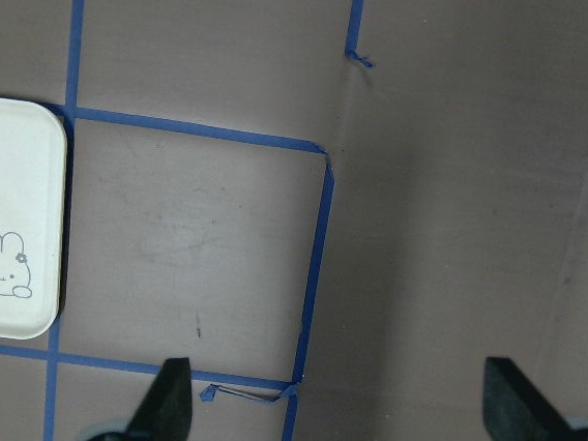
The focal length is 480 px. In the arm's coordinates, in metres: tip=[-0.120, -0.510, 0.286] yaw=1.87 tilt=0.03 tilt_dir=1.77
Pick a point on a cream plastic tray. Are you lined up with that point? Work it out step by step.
Cream plastic tray: pixel (18, 138)
Spot straight below the gripper: (311, 219)
Offset right in the picture ≈ -0.264 m
Offset up in the picture ≈ 0.080 m
Picture right, in the arm's axes = (cos(yaw), sin(yaw)) = (cos(1.87), sin(1.87)) = (-0.295, 0.956)
Picture up, in the arm's axes = (-sin(yaw), cos(yaw)) = (-0.956, -0.295)
Move = offset right × picture right + offset up × picture up = -0.264 × (-0.295, 0.956) + 0.080 × (-0.956, -0.295) = (0.001, -0.276) m
Target = tip + move = (-0.120, -0.510) + (0.001, -0.276) = (-0.119, -0.786) m
Length of the move = √(0.001² + (-0.276)²) = 0.276 m
Lined up (within 0.02 m)? 0.276 ≥ 0.02, so no
